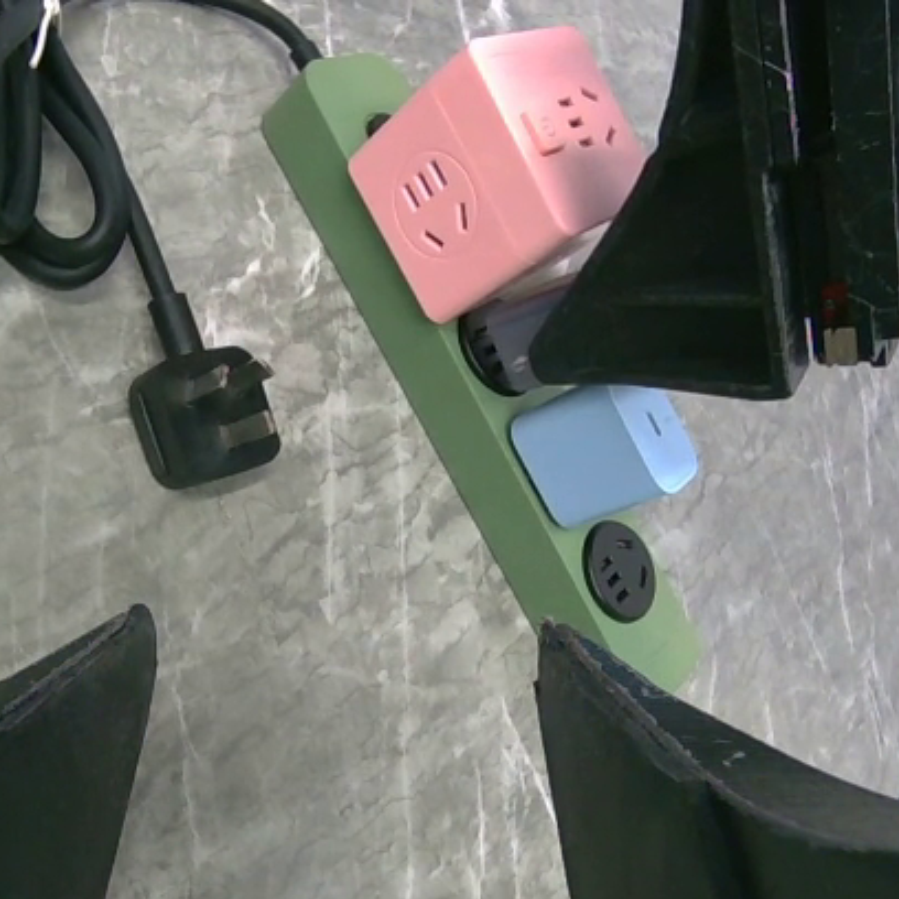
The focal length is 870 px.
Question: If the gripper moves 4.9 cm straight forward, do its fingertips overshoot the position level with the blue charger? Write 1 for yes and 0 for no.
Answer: 0

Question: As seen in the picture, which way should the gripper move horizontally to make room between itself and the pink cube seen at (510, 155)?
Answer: left

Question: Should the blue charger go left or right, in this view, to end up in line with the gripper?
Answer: left

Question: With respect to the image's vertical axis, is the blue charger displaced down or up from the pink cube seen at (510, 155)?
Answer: down

